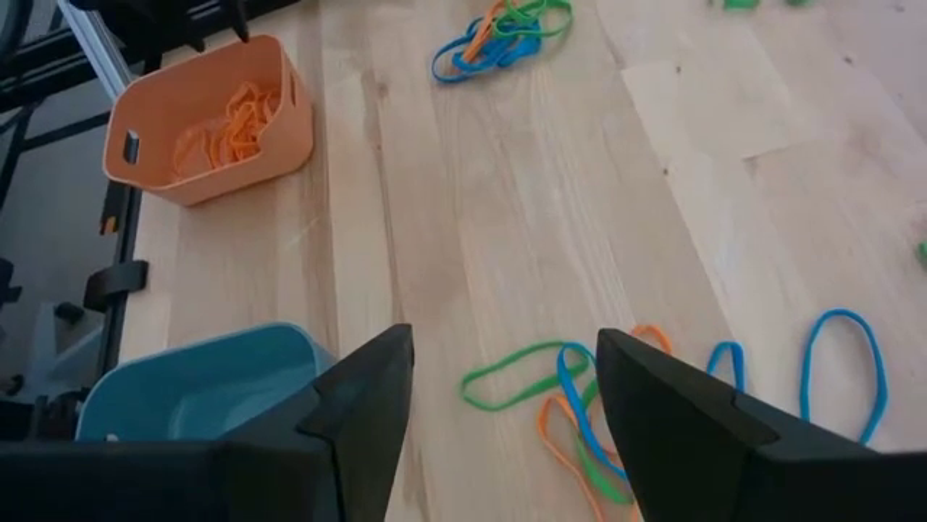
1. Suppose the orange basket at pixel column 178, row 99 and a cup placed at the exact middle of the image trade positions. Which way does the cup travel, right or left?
left
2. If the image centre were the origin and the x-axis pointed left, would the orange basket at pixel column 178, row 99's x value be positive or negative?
positive
